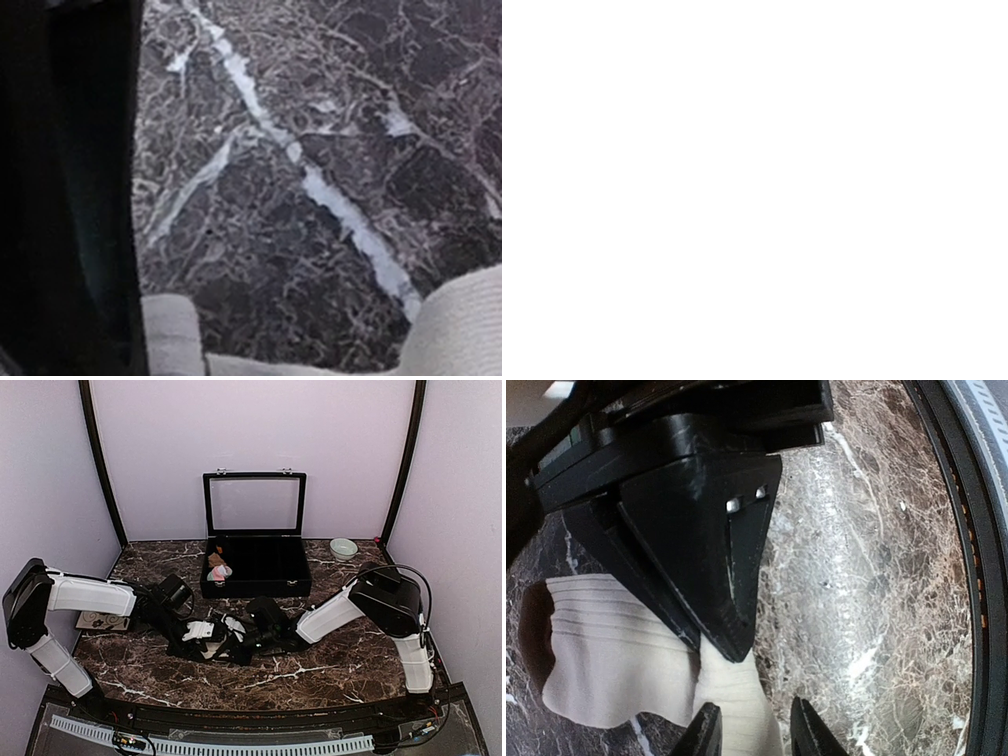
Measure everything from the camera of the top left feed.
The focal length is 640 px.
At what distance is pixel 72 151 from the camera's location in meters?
0.087

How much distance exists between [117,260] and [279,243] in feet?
0.185

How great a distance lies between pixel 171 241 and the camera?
0.147m

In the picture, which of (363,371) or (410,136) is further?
(410,136)

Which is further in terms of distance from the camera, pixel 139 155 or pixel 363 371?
pixel 139 155

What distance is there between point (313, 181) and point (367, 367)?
0.153 feet

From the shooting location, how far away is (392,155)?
0.470ft

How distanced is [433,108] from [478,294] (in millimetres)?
54

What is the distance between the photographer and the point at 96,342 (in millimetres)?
72

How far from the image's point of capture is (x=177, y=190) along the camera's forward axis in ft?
0.511

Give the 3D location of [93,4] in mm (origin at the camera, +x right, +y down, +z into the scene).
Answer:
(-21, -25, 84)

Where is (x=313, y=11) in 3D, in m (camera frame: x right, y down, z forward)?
(0.019, -0.051, 0.184)

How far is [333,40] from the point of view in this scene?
0.569 ft

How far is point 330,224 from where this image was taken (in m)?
0.137

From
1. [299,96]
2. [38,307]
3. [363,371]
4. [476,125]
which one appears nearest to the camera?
[38,307]

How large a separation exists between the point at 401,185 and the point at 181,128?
0.062m

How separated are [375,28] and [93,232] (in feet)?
0.371

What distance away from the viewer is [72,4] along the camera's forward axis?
0.081 m

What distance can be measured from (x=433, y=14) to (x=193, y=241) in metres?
0.091

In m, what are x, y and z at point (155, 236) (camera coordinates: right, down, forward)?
(-0.023, 0.011, 0.150)

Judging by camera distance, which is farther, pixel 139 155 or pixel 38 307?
pixel 139 155

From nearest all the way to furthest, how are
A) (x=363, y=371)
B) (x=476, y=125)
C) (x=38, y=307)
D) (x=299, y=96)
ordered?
(x=38, y=307), (x=363, y=371), (x=476, y=125), (x=299, y=96)

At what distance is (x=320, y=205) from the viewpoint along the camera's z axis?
141 mm
